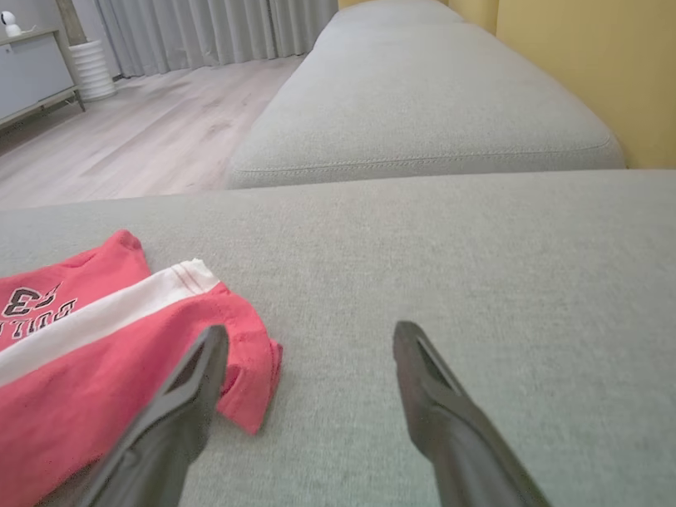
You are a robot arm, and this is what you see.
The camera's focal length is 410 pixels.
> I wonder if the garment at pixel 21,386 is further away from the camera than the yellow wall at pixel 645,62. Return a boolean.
false
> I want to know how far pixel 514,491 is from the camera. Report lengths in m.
0.061 metres
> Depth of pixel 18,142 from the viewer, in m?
2.292 metres
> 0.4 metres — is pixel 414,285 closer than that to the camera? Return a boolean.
true
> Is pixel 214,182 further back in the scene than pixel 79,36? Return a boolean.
false
